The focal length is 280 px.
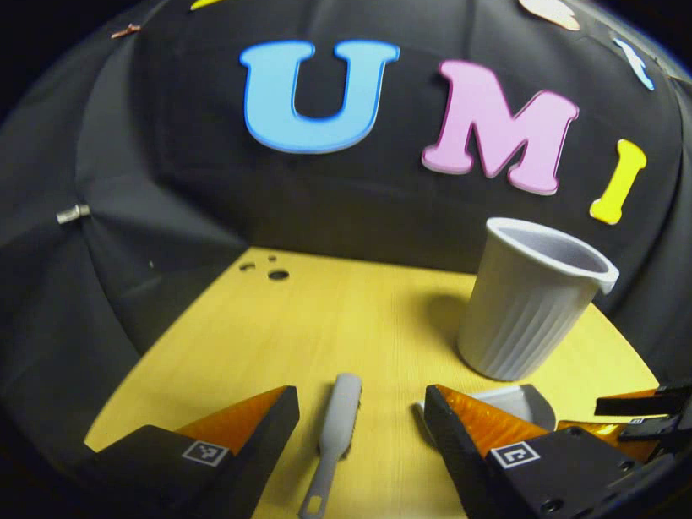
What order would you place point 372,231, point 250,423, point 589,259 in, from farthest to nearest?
1. point 372,231
2. point 589,259
3. point 250,423

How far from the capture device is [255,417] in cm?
10.3

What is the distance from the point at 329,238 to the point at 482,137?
42.0cm

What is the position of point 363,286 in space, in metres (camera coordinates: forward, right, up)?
(0.593, 0.039, -0.069)

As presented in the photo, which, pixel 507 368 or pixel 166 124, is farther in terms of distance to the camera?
pixel 166 124

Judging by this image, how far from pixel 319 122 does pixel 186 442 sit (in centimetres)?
53.8

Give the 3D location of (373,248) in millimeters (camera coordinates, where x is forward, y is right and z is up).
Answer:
(634, 64, 31)

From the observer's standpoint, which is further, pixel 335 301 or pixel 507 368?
pixel 335 301

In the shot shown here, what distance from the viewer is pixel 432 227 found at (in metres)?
0.58

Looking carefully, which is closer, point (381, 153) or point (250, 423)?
point (250, 423)

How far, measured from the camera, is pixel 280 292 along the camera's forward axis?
1.820 ft

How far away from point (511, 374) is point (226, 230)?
2.258 feet

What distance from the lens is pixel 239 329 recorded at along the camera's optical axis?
44.0cm

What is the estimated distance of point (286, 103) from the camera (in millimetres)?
432

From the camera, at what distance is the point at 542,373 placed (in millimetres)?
345

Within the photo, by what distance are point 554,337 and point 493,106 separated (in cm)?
47.2

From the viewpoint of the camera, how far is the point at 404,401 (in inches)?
12.72

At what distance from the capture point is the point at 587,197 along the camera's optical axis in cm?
42.8

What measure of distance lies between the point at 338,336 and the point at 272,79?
564 millimetres

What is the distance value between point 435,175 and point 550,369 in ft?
1.61

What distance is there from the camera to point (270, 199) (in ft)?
1.90

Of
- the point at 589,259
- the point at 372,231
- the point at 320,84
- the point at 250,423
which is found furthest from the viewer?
the point at 372,231

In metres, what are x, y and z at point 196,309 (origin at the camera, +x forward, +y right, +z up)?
(0.472, -0.300, -0.110)
